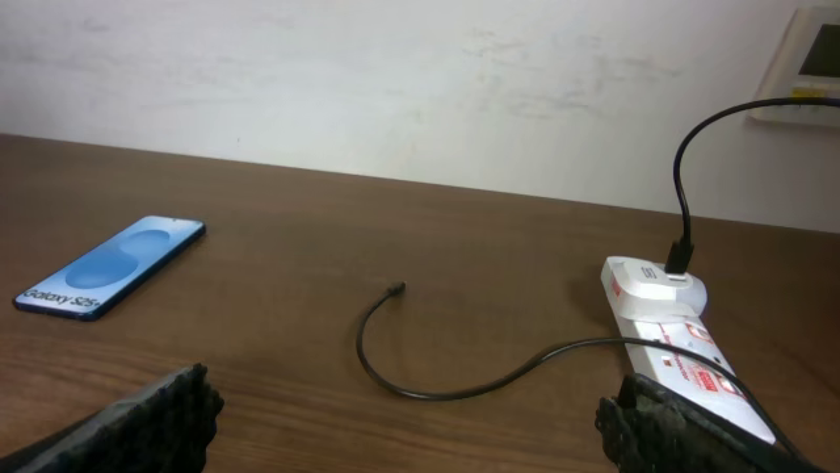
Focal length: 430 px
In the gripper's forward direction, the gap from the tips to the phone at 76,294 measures 22 cm.
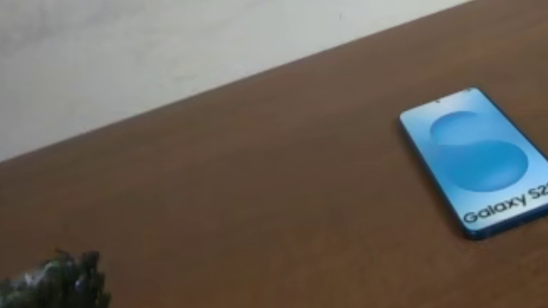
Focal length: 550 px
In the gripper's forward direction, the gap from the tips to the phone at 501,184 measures 23 cm.
